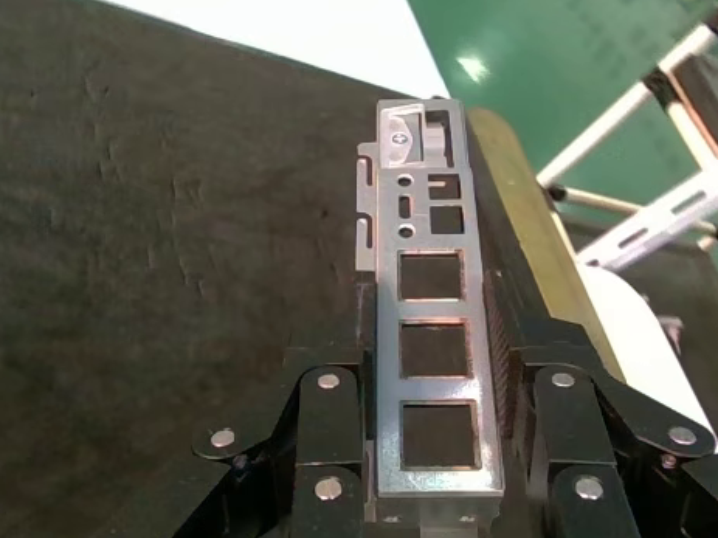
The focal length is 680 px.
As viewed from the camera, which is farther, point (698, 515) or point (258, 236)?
point (258, 236)

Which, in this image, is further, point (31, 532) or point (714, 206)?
point (714, 206)

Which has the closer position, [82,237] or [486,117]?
[82,237]

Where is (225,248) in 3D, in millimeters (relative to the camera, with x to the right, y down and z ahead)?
(-54, -8, 279)

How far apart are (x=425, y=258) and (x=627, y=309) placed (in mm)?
366

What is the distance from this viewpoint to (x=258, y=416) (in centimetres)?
11.6

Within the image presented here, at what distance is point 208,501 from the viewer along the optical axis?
0.099 metres

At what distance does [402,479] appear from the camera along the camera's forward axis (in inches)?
5.29

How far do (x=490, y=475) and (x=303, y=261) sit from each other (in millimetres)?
177

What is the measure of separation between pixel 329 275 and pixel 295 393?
0.589 feet

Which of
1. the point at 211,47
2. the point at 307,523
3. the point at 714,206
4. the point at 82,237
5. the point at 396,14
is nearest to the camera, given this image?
the point at 307,523

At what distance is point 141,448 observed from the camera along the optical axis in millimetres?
214

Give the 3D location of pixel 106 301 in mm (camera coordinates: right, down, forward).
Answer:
(-87, 11, 237)

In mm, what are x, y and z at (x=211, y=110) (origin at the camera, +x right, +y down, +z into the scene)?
(-68, -74, 321)

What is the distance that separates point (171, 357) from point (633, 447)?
17.1cm

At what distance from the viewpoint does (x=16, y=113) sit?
26.3 centimetres

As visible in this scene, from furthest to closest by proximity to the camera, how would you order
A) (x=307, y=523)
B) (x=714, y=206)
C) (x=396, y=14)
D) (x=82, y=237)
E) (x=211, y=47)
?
(x=396, y=14), (x=714, y=206), (x=211, y=47), (x=82, y=237), (x=307, y=523)

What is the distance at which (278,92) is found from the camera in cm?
35.5

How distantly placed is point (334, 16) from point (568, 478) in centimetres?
62.6

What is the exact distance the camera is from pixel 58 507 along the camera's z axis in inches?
7.56

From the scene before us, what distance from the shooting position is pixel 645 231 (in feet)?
1.652

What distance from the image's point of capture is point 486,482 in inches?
5.27

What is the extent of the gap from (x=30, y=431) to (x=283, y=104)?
209mm
